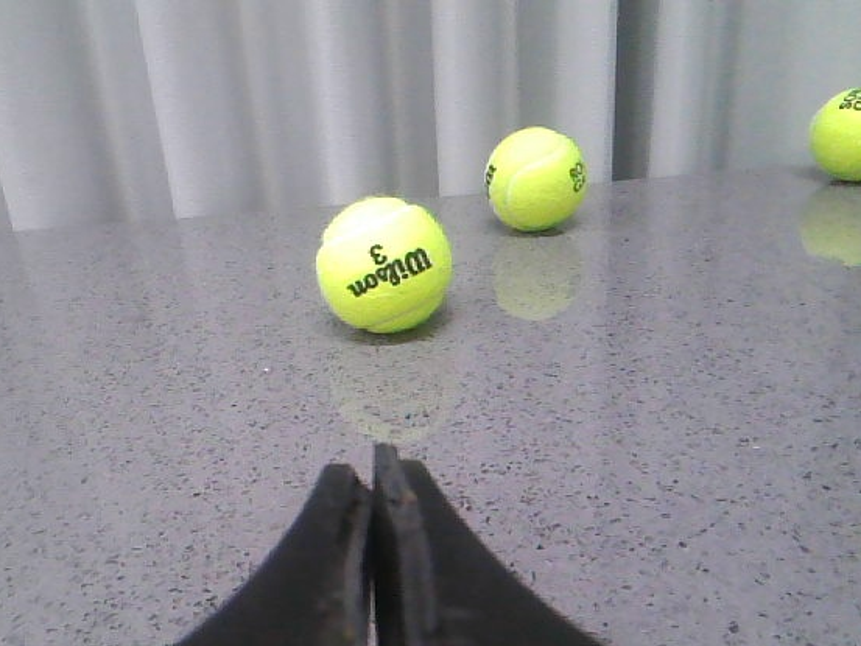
In this image, the depth of the tennis ball located at (383, 260) is roughly 0.36 meters.
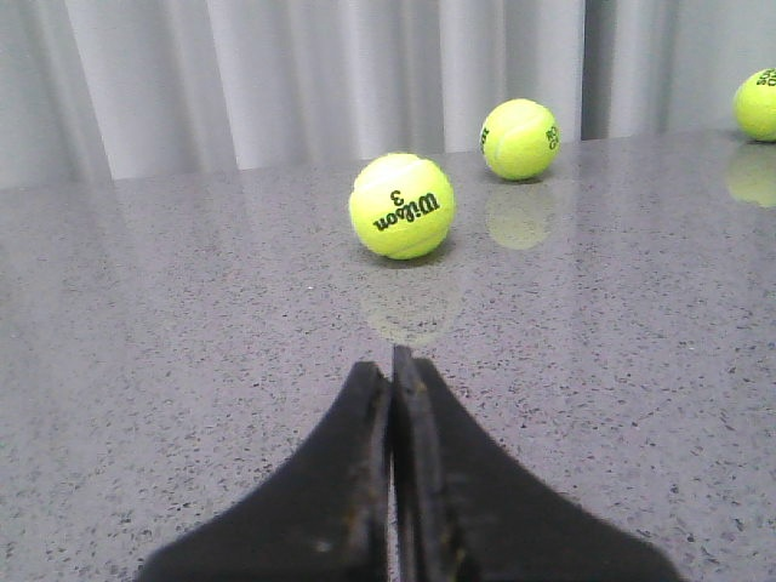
In this image, the depth of the tennis ball located at (403, 200) is roughly 0.36 meters.
